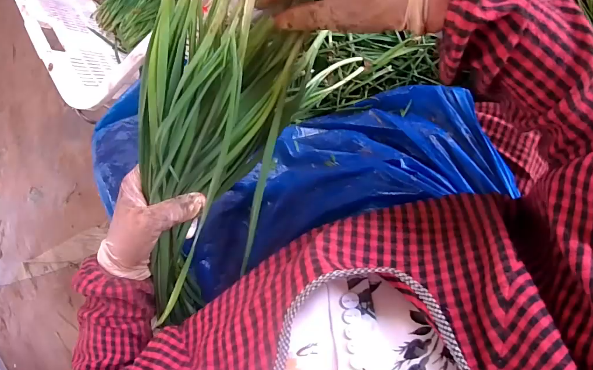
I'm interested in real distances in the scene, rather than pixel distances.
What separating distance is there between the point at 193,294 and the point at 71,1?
78.0cm

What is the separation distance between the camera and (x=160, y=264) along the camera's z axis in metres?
0.328

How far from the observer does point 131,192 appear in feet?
1.011

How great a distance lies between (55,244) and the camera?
0.996 meters

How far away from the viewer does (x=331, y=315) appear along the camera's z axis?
0.806 feet

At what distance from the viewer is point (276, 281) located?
0.263m

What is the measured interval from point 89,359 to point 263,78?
34.0 centimetres

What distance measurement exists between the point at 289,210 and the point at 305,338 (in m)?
0.192

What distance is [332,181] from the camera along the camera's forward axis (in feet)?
1.295

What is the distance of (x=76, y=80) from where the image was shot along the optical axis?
21.38 inches

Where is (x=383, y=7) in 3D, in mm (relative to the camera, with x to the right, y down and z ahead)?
(54, -107, 193)

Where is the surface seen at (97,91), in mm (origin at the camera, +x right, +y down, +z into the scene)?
(-356, -163, 554)

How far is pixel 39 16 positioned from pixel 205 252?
0.629 meters

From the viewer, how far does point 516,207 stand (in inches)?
10.71

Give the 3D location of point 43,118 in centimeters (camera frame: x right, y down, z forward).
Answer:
(-83.3, -20.2, 94.7)

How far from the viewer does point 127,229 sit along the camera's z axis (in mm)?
294
